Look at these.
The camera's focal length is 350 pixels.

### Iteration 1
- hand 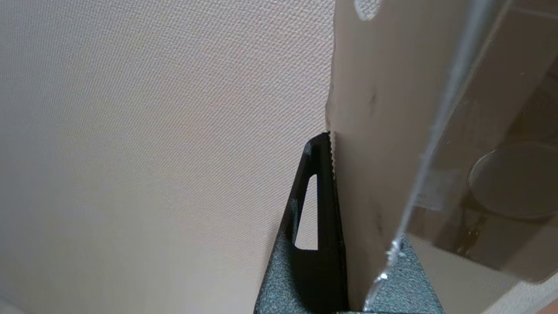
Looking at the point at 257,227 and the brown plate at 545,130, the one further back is the point at 257,227.

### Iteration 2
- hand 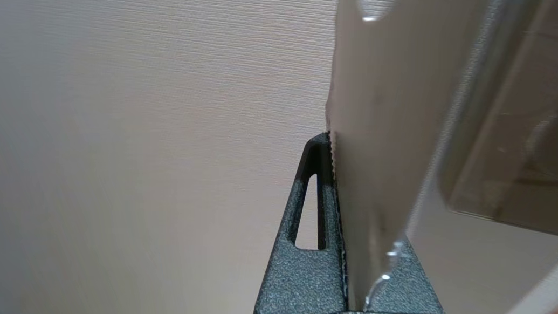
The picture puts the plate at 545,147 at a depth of 11 cm.

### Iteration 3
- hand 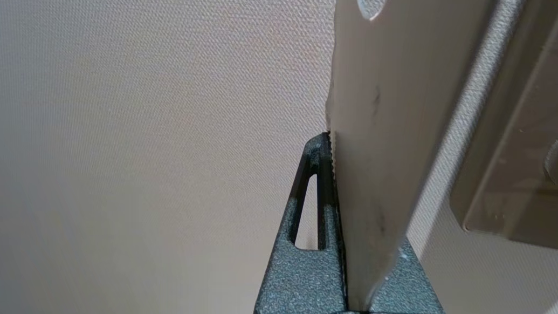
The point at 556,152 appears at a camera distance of 11 cm.

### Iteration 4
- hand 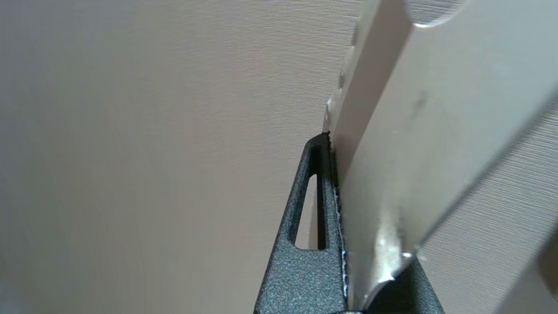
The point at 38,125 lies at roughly 30 cm from the camera.
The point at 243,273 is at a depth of 26 cm.
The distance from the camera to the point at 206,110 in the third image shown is 17 cm.

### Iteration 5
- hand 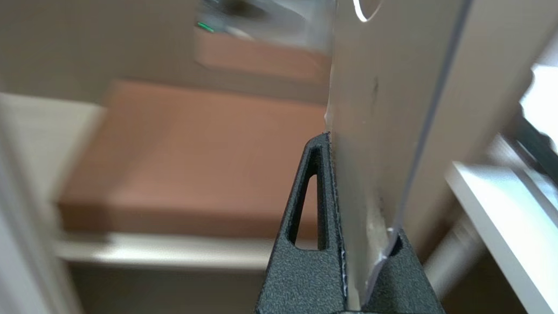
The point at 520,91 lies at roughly 48 cm from the camera.
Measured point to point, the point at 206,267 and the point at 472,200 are 50 cm apart.
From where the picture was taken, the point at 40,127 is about 89 cm away.
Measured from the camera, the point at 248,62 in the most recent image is 96 cm away.
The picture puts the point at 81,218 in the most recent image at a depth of 66 cm.
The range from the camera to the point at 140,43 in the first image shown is 17 cm.
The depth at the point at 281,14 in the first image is 13 cm.
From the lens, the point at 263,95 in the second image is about 16 cm away.
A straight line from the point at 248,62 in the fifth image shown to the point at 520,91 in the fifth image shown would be 67 cm long.
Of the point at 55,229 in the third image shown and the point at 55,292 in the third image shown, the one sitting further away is the point at 55,292 in the third image shown.
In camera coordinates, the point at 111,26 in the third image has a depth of 15 cm.
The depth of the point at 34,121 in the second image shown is 24 cm.
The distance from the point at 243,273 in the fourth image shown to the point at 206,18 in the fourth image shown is 18 cm.
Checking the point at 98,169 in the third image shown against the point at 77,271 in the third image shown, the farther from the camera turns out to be the point at 77,271 in the third image shown.
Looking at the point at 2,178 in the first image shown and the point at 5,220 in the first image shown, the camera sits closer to the point at 2,178 in the first image shown.
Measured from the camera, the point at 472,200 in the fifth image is 52 cm away.
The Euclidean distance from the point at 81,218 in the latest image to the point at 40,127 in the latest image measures 37 cm.
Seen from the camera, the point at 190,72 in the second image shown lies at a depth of 16 cm.
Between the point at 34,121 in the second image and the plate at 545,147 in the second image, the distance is 28 cm.
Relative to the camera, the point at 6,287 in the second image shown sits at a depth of 67 cm.
